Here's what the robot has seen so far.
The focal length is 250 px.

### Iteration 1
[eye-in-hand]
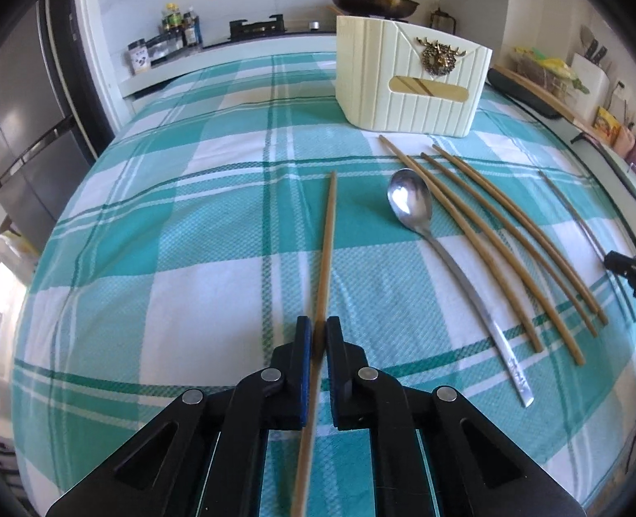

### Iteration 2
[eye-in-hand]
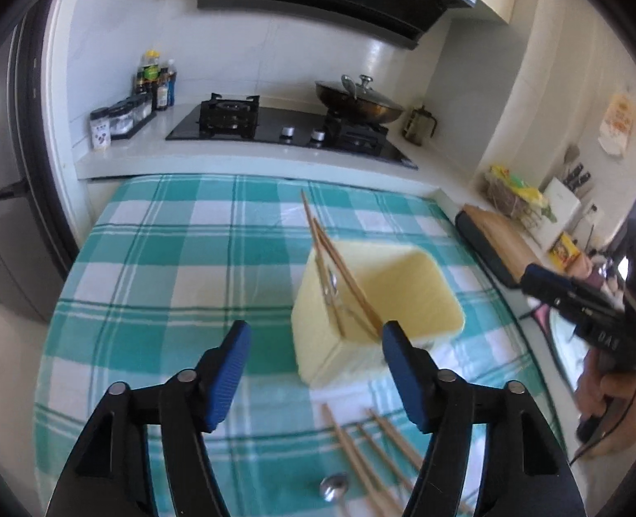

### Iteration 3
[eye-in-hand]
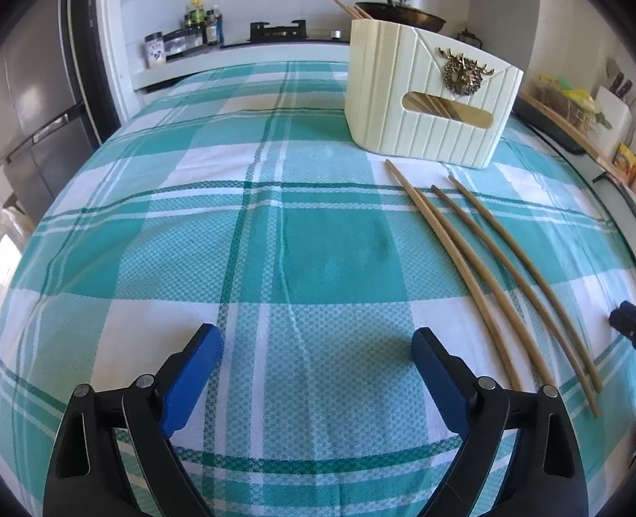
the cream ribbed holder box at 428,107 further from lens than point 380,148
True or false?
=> False
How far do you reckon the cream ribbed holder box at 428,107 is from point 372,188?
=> 94 mm
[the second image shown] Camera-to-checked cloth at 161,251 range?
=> 354 mm
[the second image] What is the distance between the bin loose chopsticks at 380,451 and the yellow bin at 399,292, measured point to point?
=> 208 mm
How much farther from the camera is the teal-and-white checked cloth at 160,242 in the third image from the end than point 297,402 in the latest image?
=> 63 mm
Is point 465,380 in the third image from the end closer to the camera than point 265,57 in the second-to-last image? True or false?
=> True
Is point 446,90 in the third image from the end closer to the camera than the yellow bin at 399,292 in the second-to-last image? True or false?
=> True
